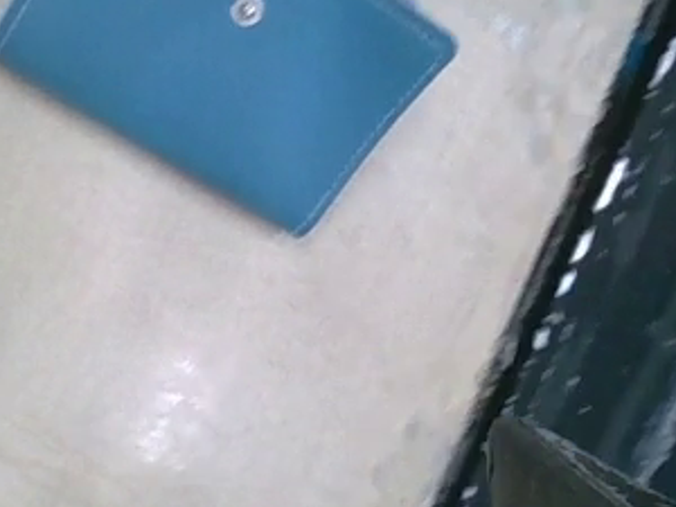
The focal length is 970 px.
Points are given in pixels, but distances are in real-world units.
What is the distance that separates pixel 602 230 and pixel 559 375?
0.052 m

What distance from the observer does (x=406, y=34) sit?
0.852ft

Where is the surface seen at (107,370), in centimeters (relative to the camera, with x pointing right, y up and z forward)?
(-7.0, -3.5, 28.6)

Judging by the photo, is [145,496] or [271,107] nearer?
[271,107]

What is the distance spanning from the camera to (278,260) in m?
0.302

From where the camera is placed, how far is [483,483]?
340mm

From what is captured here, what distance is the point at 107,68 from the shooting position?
0.829 feet

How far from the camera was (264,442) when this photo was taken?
31.0 cm

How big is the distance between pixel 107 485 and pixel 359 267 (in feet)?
0.344

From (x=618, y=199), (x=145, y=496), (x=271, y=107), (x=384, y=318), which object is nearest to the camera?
(x=271, y=107)

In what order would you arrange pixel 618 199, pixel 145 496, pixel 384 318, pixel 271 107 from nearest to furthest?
1. pixel 271 107
2. pixel 145 496
3. pixel 384 318
4. pixel 618 199

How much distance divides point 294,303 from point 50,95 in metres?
0.099

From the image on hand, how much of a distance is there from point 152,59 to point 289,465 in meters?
0.139

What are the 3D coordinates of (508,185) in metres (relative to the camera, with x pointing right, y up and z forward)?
(0.055, 0.022, 0.328)

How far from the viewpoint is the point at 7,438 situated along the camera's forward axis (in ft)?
0.910

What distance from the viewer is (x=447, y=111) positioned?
1.035 feet

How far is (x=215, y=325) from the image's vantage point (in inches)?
11.70

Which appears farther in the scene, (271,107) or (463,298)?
(463,298)

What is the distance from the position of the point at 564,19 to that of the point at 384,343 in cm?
12.1

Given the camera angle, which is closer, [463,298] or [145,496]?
[145,496]

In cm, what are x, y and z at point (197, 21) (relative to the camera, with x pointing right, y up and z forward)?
(-3.7, 6.1, 25.2)

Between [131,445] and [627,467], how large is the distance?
0.181 m

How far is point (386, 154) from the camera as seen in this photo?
1.015ft
